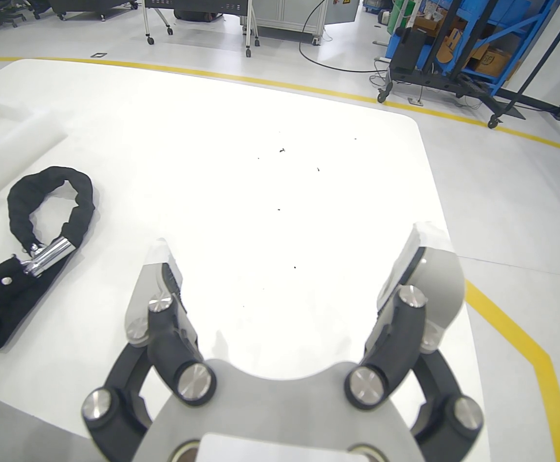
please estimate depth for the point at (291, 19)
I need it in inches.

107.5

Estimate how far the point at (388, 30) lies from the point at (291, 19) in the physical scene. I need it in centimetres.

173.2

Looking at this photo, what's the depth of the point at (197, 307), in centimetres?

24.0

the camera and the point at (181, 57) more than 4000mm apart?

No.

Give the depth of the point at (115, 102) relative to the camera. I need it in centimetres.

42.7

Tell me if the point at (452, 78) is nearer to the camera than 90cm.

No.

